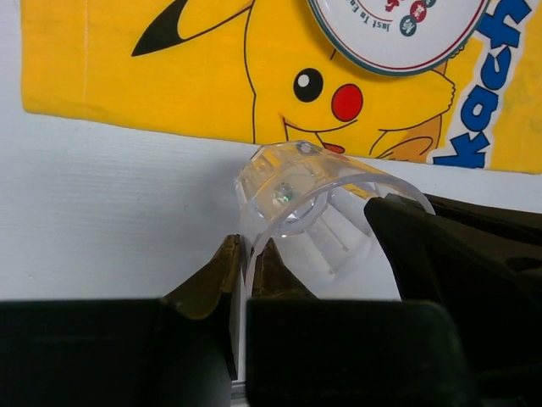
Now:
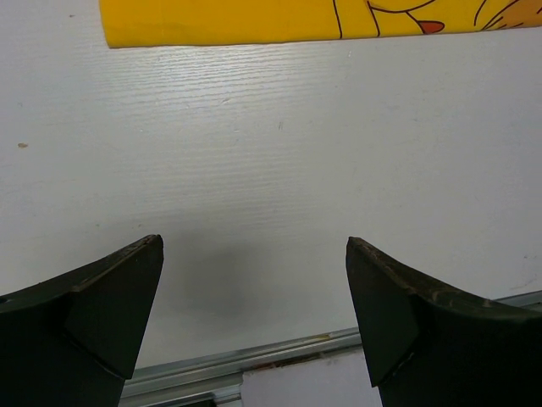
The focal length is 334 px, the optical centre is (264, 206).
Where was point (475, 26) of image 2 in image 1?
[370, 155]
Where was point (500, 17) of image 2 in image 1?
[391, 152]
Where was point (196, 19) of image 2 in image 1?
[119, 103]
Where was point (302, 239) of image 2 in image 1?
hidden
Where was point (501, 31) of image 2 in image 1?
[391, 161]
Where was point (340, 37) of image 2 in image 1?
[253, 143]
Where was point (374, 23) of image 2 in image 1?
[285, 137]
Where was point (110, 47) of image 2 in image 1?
[27, 111]
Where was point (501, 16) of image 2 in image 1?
[392, 151]
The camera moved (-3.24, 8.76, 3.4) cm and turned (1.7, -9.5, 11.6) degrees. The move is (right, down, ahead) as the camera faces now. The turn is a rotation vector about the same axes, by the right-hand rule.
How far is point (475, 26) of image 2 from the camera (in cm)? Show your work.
In image 1: (370, 155)
Lens distortion: small
Without the rotation = (370, 155) rotated by (-1.7, 9.5, -11.6) degrees = (421, 135)
Parallax in y = 135 - 26 = 109 px
Pixels from centre = 135 - 206 = -71 px
Depth = (focal length * move down - pixels from centre * move ahead) / parallax = (334 * 8.76 - (-71) * 3.4) / 109 = (2925.84 - (-241.4)) / 109 = 3167.24 / 109 = 29.1 cm
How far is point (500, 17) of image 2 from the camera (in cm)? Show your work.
In image 1: (391, 152)
Lens distortion: small
Without the rotation = (391, 152) rotated by (-1.7, 9.5, -11.6) degrees = (444, 126)
Parallax in y = 126 - 17 = 109 px
Pixels from centre = 126 - 206 = -80 px
Depth = (focal length * move down - pixels from centre * move ahead) / parallax = (334 * 8.76 - (-80) * 3.4) / 109 = (2925.84 - (-272)) / 109 = 3197.84 / 109 = 29.3 cm
